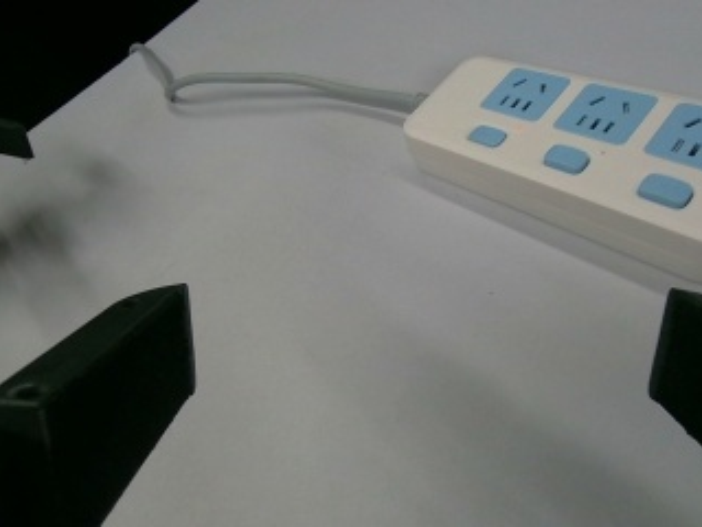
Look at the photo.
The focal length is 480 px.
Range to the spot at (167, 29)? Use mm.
547 mm

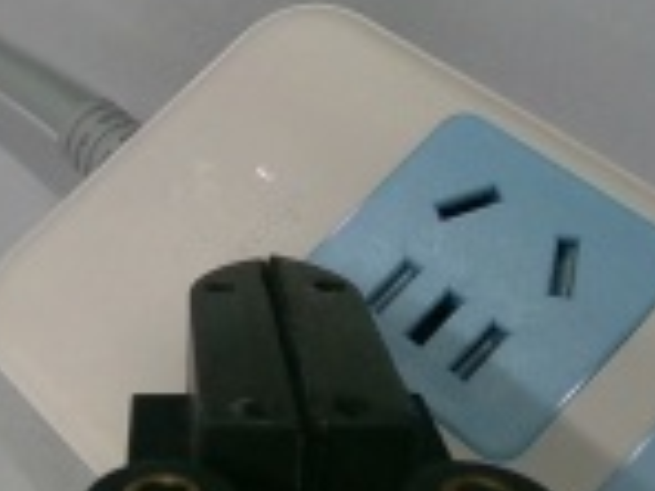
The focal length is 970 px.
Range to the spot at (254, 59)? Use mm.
137 mm

